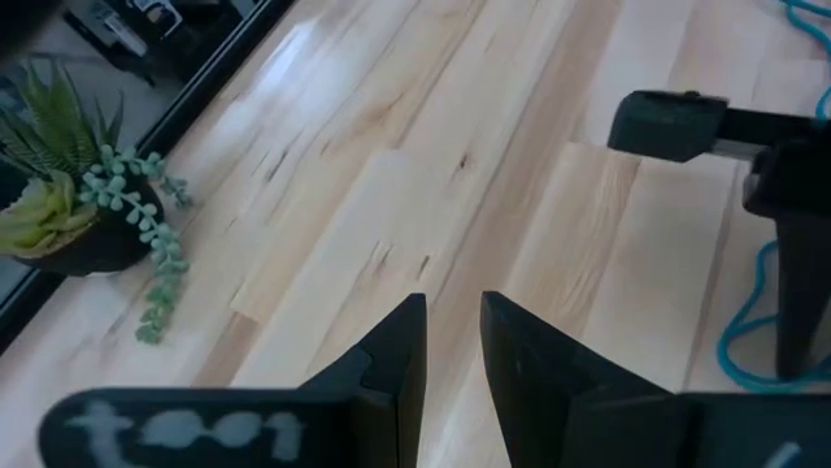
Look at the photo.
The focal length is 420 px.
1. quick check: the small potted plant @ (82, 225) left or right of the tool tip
That's left.
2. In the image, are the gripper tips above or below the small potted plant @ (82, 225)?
The gripper tips appear below the small potted plant @ (82, 225) in the image.
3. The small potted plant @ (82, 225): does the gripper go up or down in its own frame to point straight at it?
To aim directly at the small potted plant @ (82, 225), the end effector must shift, in its own frame, down.
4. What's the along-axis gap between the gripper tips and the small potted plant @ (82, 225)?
The small potted plant @ (82, 225) is 0.173 metres ahead.
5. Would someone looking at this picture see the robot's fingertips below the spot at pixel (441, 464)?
No.
